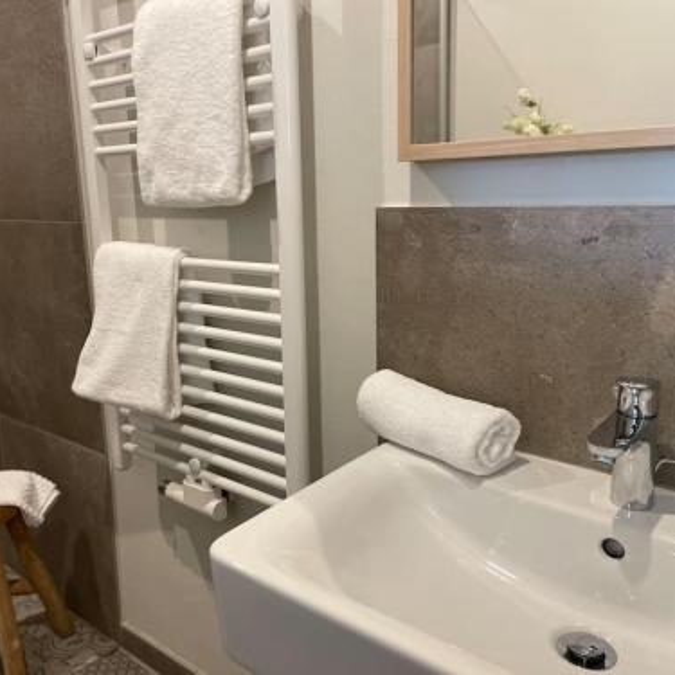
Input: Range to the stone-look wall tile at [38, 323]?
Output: Somewhere near 2.501 m.
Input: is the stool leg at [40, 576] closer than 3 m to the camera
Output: Yes
